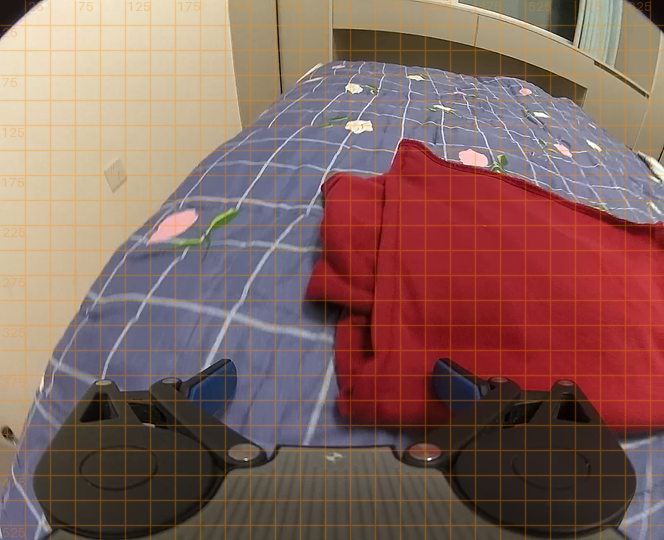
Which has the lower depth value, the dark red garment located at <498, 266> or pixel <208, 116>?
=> dark red garment located at <498, 266>
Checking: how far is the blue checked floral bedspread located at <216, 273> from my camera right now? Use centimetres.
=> 20.9
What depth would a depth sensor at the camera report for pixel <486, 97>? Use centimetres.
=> 63.6
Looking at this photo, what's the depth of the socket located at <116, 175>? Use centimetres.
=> 83.4
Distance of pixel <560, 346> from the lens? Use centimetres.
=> 15.5
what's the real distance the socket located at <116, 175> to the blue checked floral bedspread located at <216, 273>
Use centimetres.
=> 101.0
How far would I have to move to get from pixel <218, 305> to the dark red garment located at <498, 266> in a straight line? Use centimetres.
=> 19.1
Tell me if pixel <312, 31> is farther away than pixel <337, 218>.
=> Yep
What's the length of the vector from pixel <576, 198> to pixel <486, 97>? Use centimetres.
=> 50.0
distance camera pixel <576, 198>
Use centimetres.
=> 32.3
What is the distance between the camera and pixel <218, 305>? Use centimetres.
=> 19.1
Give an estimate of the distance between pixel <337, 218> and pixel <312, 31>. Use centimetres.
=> 153.2
